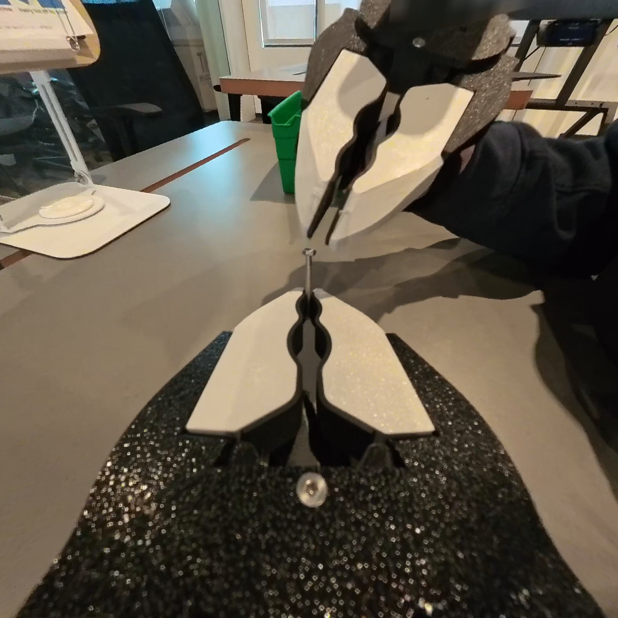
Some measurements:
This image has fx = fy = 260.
Along the optical axis, point (99, 138) is offset behind point (577, 438) by 2521 mm.
Along the optical axis, point (543, 92) is offset behind point (248, 75) by 1782 mm.
Point (597, 407) appears at a camera distance of 172 mm.
Point (417, 226) appears at a camera distance of 337 mm.
The z-distance from the camera to point (295, 217) is 358 mm.
Measured point to point, point (417, 226) and point (99, 138) are 3676 mm apart.
